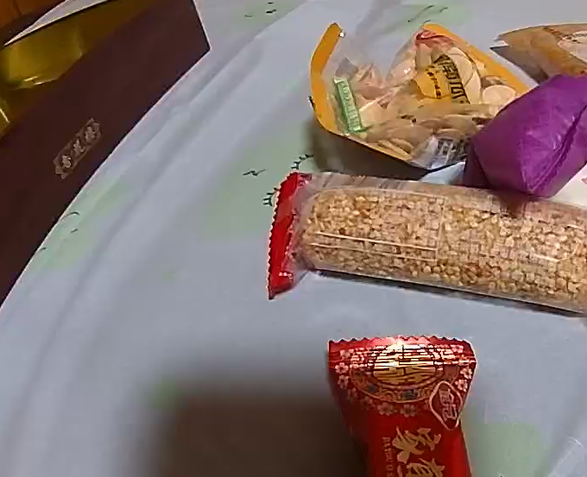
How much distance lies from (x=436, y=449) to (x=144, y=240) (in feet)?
0.469

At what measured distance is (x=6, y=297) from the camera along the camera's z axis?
0.212 m

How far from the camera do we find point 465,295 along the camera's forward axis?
0.149 metres

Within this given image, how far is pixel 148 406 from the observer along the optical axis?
150 millimetres

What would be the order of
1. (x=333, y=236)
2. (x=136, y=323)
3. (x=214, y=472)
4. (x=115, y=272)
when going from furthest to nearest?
(x=115, y=272)
(x=136, y=323)
(x=333, y=236)
(x=214, y=472)

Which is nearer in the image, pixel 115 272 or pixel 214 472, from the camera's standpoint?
pixel 214 472

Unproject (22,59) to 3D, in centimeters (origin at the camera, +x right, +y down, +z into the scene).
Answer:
(-24.7, -16.9, 41.3)

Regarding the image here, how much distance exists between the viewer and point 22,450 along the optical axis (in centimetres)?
15.3

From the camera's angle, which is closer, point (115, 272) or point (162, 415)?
point (162, 415)

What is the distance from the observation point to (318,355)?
0.147 m

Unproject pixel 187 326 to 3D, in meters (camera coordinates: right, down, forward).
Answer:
(-0.034, 0.027, 0.167)

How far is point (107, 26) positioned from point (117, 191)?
19.1 cm

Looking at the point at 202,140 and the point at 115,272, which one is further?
the point at 202,140

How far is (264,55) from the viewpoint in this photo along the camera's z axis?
0.292 metres

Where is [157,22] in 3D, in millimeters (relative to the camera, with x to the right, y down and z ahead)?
(-82, -126, 283)

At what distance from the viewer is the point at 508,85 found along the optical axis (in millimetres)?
195

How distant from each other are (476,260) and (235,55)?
221 mm

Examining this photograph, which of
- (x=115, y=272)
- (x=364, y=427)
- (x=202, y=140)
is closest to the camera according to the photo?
(x=364, y=427)

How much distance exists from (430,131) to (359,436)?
110 millimetres

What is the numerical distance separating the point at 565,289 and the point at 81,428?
149mm

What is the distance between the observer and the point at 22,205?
0.217 metres

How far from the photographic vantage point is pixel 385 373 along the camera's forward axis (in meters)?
0.115

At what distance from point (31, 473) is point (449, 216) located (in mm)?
150
